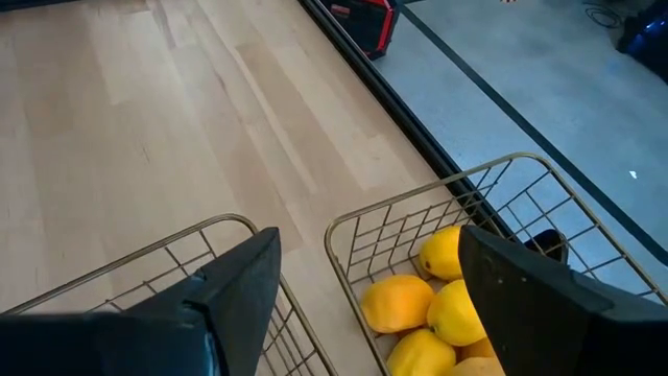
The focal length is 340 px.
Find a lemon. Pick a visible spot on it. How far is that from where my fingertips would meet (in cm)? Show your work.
Where the fingertips would meet: pixel (365, 244), depth ≈ 10.9 cm
Lemon: pixel (439, 252), depth ≈ 33.5 cm
Ahead = object depth − fingertip depth = 33.5 − 10.9 = 22.6 cm
Right of the fingertips ≈ 9.5 cm
Down from the fingertips ≈ 4.6 cm
Total distance = √(ahead² + right² + down²) = √(22.6² + 9.5² + 4.6²) = 24.9 cm
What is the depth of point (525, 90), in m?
1.889
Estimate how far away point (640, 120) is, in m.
1.871
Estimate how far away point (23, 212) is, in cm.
35.7
